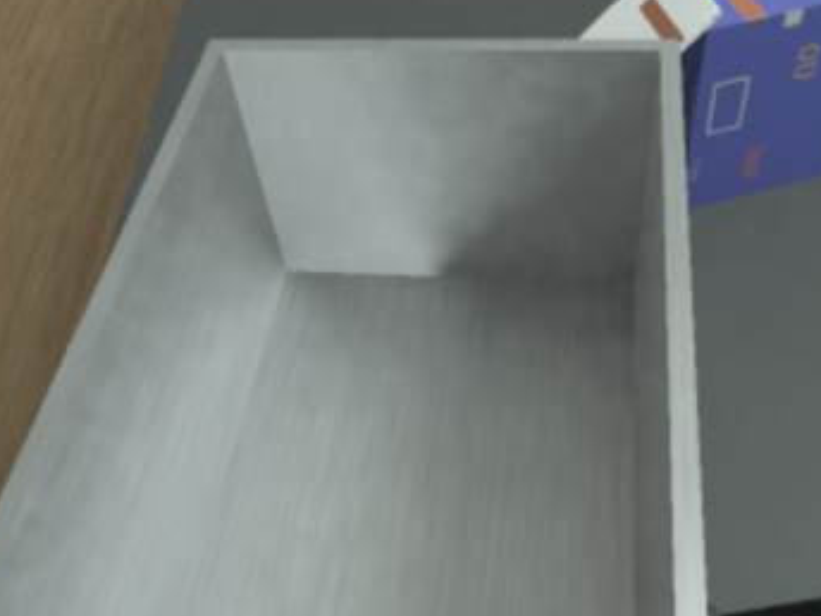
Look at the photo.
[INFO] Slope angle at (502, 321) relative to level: 0 deg
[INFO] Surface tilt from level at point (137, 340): 90 deg
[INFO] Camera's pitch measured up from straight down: 42 deg
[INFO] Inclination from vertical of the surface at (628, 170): 0 deg
